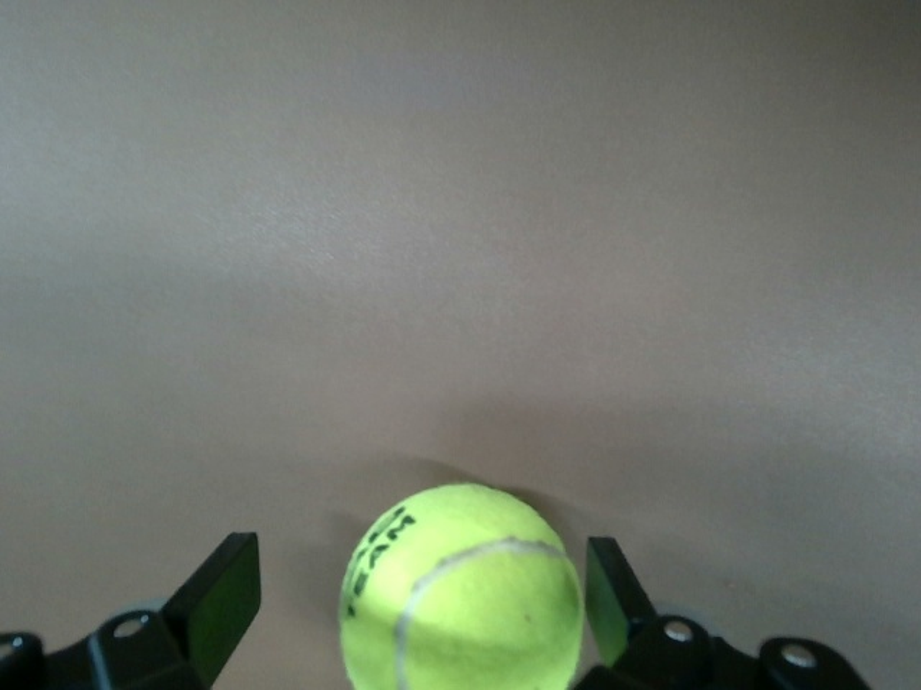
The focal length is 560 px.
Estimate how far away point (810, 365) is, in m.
0.167
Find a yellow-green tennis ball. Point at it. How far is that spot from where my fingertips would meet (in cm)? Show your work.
Where the fingertips would meet: at (427, 549), depth ~ 16.4 cm
Yellow-green tennis ball: at (462, 597), depth ~ 13.2 cm
Ahead = object depth - fingertip depth = 13.2 - 16.4 = -3.2 cm
Right of the fingertips ~ 1.0 cm
Down from the fingertips ~ 0.0 cm
Distance = sqrt(ahead**2 + right**2 + down**2) = sqrt((-3.2)**2 + 1.0**2 + 0.0**2) = 3.4 cm
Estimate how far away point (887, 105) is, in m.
0.165
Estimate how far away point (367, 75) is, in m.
0.183
